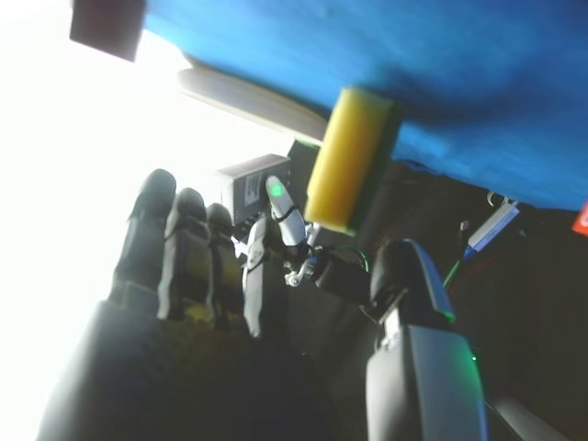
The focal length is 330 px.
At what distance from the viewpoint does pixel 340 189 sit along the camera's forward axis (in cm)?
14.6

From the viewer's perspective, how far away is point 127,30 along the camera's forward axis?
0.446 ft

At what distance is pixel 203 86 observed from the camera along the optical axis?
245 millimetres

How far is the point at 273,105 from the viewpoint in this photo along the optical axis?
25.1 cm
